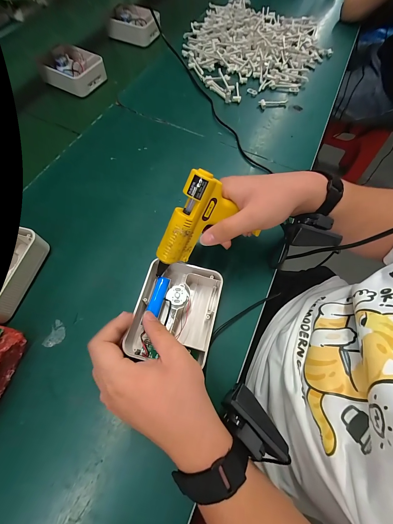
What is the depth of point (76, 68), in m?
0.499
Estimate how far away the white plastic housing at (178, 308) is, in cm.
29.5
